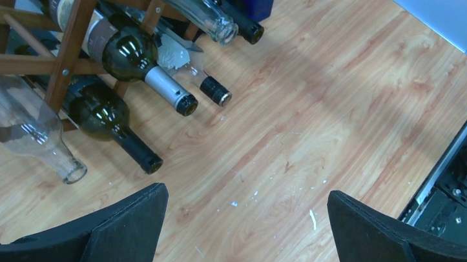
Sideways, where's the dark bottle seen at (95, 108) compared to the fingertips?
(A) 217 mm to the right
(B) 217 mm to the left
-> B
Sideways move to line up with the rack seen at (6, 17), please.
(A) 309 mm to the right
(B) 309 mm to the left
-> B
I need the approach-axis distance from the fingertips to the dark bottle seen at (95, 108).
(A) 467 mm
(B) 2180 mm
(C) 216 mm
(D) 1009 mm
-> C
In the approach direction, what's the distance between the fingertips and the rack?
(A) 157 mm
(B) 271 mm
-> B
